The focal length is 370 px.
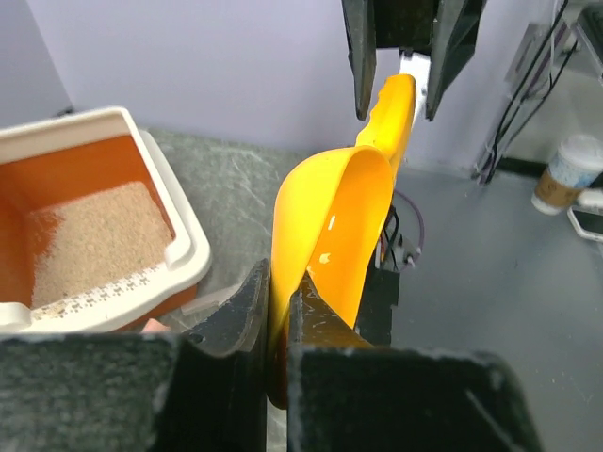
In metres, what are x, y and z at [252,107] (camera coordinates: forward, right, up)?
(0.842, -0.110, 0.276)

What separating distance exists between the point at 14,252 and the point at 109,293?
0.743ft

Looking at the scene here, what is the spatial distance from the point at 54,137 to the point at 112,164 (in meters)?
0.105

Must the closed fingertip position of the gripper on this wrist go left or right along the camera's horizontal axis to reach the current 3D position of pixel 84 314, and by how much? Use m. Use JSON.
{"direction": "left", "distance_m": 0.247}

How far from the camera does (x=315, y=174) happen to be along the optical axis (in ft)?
0.486

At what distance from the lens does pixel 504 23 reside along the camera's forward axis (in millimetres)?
626

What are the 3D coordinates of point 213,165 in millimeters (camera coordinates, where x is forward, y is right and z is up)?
(804, -189, 138)

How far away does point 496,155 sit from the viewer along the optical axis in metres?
0.766

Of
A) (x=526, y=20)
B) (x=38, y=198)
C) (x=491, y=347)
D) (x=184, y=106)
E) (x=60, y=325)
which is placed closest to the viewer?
(x=60, y=325)

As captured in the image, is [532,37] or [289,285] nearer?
[289,285]

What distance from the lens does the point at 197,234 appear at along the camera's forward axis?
51.7 cm

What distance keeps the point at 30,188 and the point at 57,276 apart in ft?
0.602

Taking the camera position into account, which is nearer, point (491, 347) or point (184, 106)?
point (491, 347)

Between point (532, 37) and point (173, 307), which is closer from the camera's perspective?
point (173, 307)

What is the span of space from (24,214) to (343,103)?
0.650 meters

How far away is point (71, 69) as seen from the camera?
0.863 m

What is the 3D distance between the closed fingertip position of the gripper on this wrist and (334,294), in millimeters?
37

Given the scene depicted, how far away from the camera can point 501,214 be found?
75.0 centimetres

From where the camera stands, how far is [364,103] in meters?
0.242

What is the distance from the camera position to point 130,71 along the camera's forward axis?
834mm

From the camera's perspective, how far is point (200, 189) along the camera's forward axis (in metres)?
0.749

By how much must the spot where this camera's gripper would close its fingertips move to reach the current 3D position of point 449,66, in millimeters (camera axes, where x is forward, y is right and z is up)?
(89, 103, 123)

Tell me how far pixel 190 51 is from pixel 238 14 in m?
0.138

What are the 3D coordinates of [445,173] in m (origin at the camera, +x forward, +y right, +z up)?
(0.830, 0.327, 0.123)

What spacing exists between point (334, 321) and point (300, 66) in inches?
29.68

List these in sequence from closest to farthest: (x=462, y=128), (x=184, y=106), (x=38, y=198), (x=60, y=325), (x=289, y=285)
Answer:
1. (x=289, y=285)
2. (x=60, y=325)
3. (x=38, y=198)
4. (x=462, y=128)
5. (x=184, y=106)

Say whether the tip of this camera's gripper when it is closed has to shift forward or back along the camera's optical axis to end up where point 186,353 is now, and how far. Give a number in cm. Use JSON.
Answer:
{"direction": "back", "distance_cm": 11.4}
